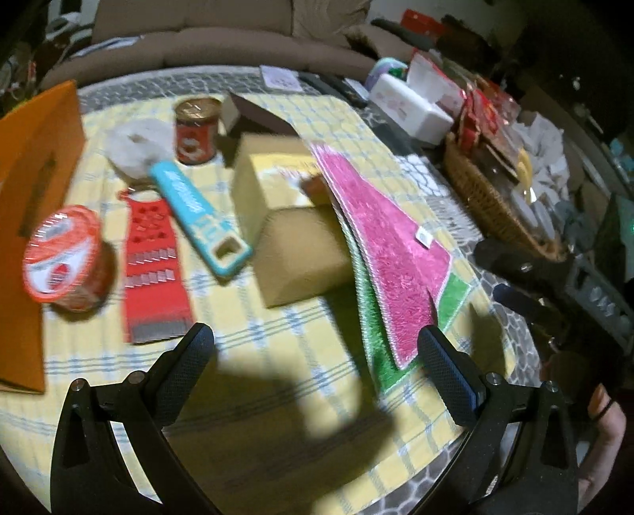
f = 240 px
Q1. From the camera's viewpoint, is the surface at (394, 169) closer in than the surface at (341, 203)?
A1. No

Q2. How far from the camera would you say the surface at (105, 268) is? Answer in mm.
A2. 127 mm

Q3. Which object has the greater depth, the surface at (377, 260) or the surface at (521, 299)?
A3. The surface at (521, 299)

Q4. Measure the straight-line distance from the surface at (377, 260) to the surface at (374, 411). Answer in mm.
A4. 111 mm

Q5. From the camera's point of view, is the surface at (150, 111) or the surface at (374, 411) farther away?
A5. The surface at (150, 111)

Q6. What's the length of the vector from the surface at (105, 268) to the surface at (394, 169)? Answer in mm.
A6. 356 mm

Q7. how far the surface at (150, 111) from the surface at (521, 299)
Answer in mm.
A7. 493 mm

